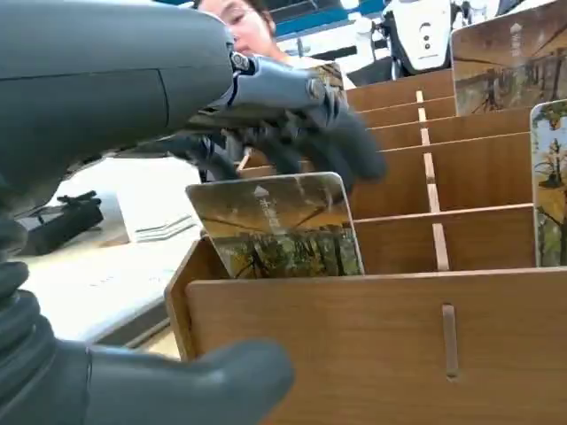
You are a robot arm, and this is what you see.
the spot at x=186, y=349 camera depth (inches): 5.6
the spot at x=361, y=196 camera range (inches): 7.0
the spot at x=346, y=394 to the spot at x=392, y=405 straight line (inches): 0.6
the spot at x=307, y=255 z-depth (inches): 5.0
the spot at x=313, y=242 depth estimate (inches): 4.8
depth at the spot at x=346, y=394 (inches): 5.0
